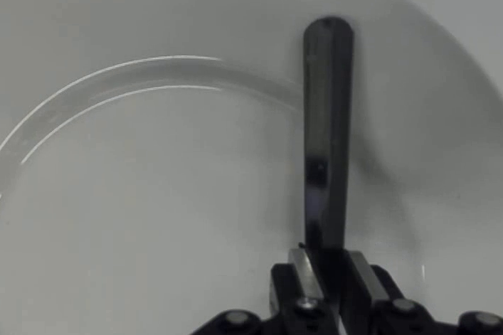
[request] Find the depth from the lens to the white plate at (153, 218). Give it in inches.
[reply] The depth is 7.6 in.
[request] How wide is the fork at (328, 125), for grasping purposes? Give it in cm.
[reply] Around 1.6 cm across.
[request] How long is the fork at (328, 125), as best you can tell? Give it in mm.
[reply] Around 78 mm, longest side.
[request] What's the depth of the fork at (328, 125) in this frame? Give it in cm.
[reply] That's 16.8 cm.
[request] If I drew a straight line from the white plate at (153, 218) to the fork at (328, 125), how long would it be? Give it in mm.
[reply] Best guess: 76 mm.
